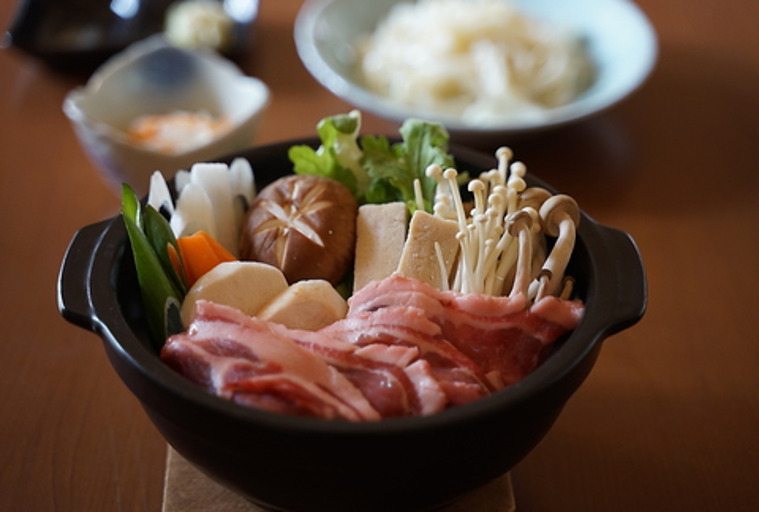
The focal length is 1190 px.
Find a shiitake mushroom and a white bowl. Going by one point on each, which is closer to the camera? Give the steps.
Shiitake mushroom: at (302, 228), depth ≈ 52.2 cm
White bowl: at (158, 95), depth ≈ 76.6 cm
Comparison: 52.2 < 76.6
Closer to the camera: shiitake mushroom
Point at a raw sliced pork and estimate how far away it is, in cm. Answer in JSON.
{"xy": [373, 351], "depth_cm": 45.4}
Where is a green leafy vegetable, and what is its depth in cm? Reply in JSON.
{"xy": [377, 158], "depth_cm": 56.5}
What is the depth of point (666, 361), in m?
0.59
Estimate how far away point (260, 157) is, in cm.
55.3
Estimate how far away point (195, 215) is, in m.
0.52
